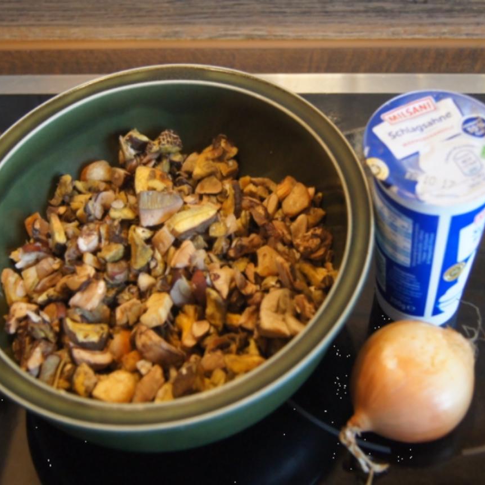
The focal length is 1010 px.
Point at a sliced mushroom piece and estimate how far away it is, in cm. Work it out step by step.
Position in the image: (192, 220)
Edge pixels: (170, 229), (218, 209)
Span in the image = sqrt((218 - 170)**2 + (229 - 209)**2) = 52 px
Real span ~ 2.9 cm
Distance = focal length * real span / span in the image = 1010 * 2.9 / 52 = 56.3 cm
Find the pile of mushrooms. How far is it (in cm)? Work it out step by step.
Position in the image: (165, 272)
Edge pixels: (6, 320), (321, 226)
Span in the image = sqrt((321 - 6)**2 + (320 - 226)**2) = 329 px
Real span ~ 17.8 cm
Distance = focal length * real span / span in the image = 1010 * 17.8 / 329 = 54.6 cm
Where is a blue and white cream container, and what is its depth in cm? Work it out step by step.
Position in the image: (433, 196)
Edge pixels: (414, 317), (447, 93)
Span in the image = sqrt((447 - 414)**2 + (317 - 93)**2) = 226 px
Real span ~ 11.1 cm
Distance = focal length * real span / span in the image = 1010 * 11.1 / 226 = 49.6 cm
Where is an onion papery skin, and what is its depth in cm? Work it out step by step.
Position in the image: (412, 381)
Edge pixels: (349, 425), (469, 341)
Span in the image = sqrt((469 - 349)**2 + (425 - 341)**2) = 146 px
Real span ~ 7.2 cm
Distance = focal length * real span / span in the image = 1010 * 7.2 / 146 = 49.8 cm
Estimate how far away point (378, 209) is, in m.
0.512
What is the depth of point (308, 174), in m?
0.573
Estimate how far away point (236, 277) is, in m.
0.540
